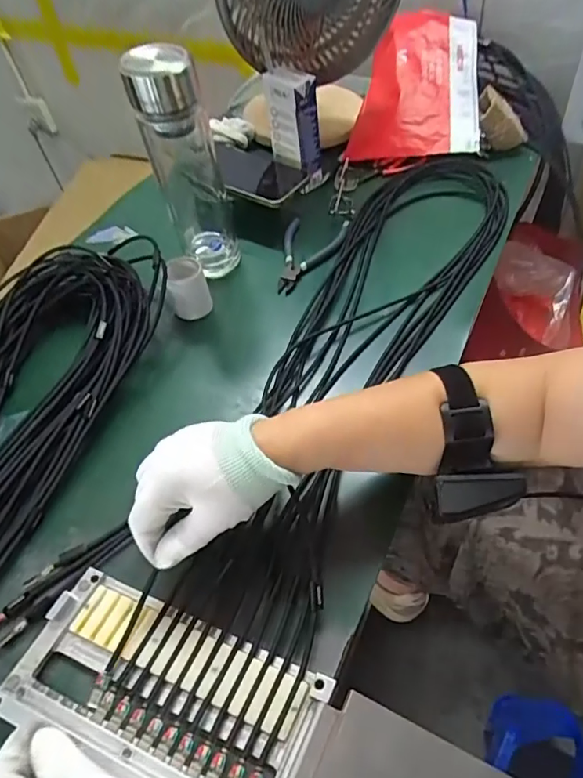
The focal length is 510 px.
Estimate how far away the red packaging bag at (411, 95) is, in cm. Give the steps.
Opposite edges: (411, 11), (411, 157)
Real size ≈ 21.2 cm
Apparent size = 157 − 11 = 146 px
Depth = focal length × real size ÷ apparent size = 510 × 21.2 ÷ 146 = 74.1 cm
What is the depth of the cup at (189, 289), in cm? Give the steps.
Opposite edges: (176, 257), (196, 320)
Real size ≈ 7.1 cm
Apparent size = √((196 − 176)² + (320 − 257)²) = 66 px
Depth = focal length × real size ÷ apparent size = 510 × 7.1 ÷ 66 = 54.9 cm
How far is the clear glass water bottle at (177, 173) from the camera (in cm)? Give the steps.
Opposite edges: (149, 44), (219, 279)
Real size ≈ 25.6 cm
Apparent size = √((219 − 149)² + (279 − 44)²) = 245 px
Depth = focal length × real size ÷ apparent size = 510 × 25.6 ÷ 245 = 53.3 cm
